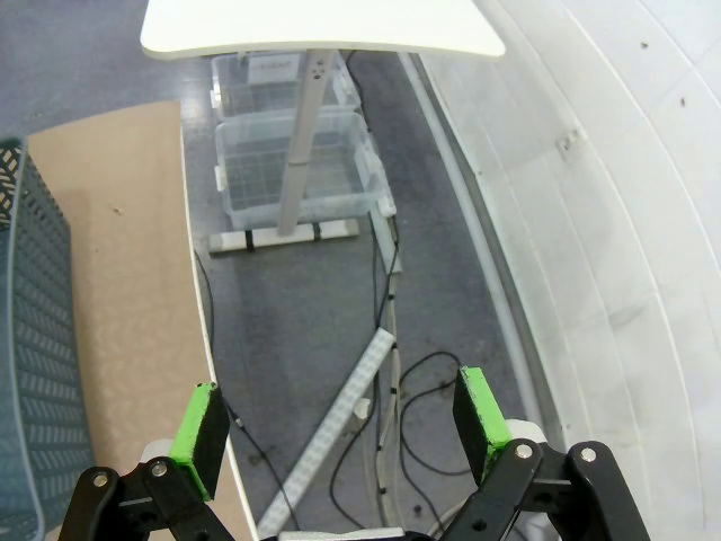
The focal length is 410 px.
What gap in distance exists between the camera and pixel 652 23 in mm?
653

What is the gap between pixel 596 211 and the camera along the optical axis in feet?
3.293

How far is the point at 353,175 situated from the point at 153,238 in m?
1.216

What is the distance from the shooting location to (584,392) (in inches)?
44.69

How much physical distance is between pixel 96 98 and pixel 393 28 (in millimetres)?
1484

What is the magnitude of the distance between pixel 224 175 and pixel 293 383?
2.277 ft

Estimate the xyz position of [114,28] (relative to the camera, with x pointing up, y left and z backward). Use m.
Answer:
(1.283, 1.245, -1.526)

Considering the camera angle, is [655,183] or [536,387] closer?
[655,183]

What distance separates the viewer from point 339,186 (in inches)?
58.38

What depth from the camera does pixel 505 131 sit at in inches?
51.50

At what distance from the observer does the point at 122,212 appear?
1.163 ft

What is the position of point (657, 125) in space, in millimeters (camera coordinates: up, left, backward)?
(372, -710, -745)

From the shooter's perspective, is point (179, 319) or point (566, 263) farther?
point (566, 263)

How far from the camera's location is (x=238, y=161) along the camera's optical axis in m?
1.402

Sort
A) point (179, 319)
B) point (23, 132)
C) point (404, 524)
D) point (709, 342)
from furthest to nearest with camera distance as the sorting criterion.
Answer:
1. point (23, 132)
2. point (404, 524)
3. point (709, 342)
4. point (179, 319)

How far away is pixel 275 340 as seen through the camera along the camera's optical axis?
4.032 ft

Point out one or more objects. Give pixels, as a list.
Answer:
- clear bin (287, 73)

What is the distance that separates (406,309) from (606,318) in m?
0.642
